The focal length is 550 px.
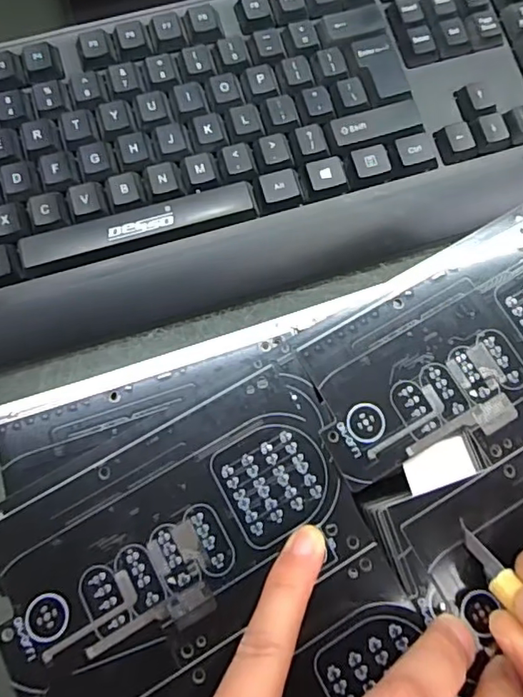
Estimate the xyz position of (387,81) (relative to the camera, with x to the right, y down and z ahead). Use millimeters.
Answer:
(66, -140, 272)

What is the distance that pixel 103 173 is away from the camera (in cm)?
25.9

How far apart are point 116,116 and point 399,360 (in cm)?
18.0

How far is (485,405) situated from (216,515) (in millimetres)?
103

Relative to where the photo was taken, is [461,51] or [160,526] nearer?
[160,526]

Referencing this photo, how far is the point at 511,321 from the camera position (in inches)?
8.16

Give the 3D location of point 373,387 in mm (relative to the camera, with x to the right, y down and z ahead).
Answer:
(41, 13, 204)

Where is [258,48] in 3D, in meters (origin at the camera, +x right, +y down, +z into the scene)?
(-0.002, -0.155, 0.268)

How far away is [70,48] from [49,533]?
0.744 ft

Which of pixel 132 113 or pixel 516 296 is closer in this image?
pixel 516 296

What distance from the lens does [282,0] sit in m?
0.272

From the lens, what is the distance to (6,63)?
0.854 feet

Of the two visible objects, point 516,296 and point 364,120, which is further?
point 364,120

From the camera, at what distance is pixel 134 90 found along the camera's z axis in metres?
0.263

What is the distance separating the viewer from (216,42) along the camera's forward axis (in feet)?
0.877

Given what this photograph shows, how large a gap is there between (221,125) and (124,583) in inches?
8.00

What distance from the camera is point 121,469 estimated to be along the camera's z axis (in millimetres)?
198

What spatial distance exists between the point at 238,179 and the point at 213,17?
9.0cm

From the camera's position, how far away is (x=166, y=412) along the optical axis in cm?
20.2

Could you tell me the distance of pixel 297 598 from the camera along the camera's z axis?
17.9 centimetres

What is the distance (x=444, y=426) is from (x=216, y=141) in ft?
0.553
